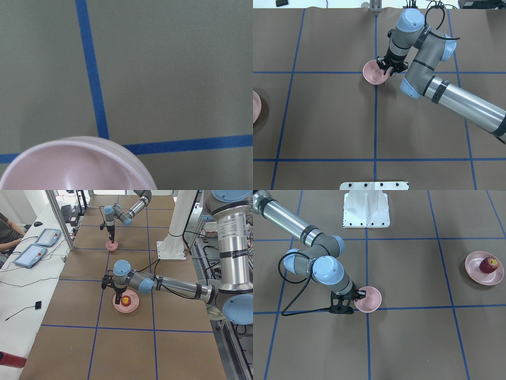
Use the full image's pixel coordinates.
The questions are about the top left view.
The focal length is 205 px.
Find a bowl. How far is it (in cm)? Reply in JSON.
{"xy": [66, 178], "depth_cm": 18.8}
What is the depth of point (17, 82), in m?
0.199
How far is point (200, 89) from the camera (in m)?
0.174
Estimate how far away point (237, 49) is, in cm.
16.6
